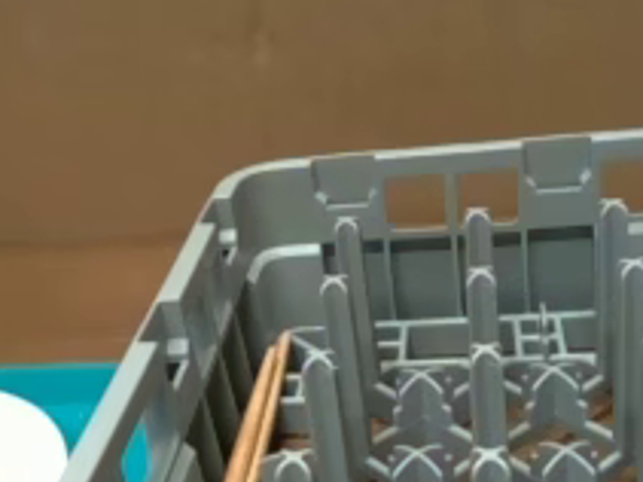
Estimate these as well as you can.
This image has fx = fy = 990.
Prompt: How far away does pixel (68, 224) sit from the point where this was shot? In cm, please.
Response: It's roughly 66.4 centimetres from the lens.

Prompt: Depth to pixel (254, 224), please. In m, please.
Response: The camera is 0.458 metres from pixel (254, 224).

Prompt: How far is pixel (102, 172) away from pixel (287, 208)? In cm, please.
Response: About 22.3 centimetres.

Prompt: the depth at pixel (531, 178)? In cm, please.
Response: Depth: 44.7 centimetres.

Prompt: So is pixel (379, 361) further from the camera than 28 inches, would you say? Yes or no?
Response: No

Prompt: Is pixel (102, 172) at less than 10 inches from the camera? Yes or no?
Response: No

